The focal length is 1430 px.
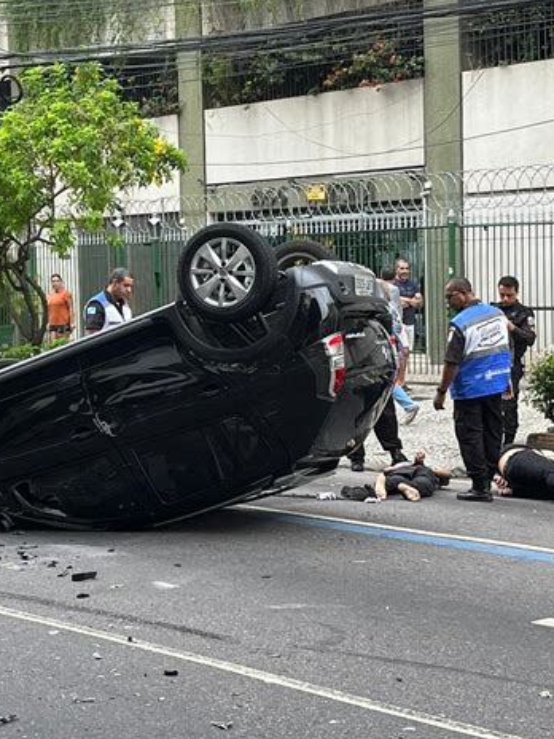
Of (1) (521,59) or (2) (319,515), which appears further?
(1) (521,59)

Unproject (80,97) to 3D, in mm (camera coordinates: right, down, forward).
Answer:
(-2306, -3184, 16703)

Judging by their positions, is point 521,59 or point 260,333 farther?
point 521,59

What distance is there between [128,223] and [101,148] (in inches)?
428

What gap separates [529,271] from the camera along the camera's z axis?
20963 millimetres

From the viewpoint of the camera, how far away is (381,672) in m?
6.46

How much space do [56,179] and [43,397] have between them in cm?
701

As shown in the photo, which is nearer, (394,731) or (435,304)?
(394,731)

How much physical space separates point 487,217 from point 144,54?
8.65 m

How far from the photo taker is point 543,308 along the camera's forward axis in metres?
20.8

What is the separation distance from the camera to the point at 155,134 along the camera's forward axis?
1679 cm

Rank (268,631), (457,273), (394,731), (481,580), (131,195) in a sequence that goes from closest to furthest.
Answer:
(394,731) → (268,631) → (481,580) → (457,273) → (131,195)

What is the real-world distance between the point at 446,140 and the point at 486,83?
1214 mm

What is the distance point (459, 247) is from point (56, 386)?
12.4m

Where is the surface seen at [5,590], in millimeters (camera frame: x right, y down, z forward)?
(-1566, 1272, 8258)

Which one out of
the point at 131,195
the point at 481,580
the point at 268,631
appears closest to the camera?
the point at 268,631

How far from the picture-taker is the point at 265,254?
9.05m

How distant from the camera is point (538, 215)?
20.5 m

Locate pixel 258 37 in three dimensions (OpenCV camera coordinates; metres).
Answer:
(-0.32, -5.81, 24.96)

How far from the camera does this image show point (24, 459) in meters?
9.74

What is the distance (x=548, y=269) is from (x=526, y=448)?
8.78 metres

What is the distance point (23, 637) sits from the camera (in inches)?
280

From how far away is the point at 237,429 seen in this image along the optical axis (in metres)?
9.33
